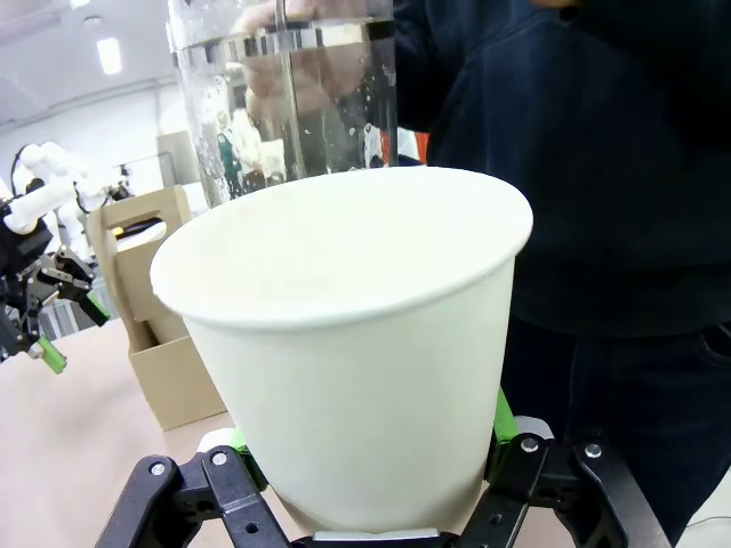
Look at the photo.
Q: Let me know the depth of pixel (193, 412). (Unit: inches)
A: Depth: 14.9 in.
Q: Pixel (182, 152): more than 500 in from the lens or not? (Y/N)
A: N.
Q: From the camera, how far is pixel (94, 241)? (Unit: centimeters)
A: 33.9 cm.
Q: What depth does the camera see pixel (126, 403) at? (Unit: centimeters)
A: Its depth is about 42.7 cm.
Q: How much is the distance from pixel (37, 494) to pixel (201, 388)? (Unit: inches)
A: Best guess: 8.5 in.
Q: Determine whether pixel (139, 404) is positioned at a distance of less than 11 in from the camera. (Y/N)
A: N.
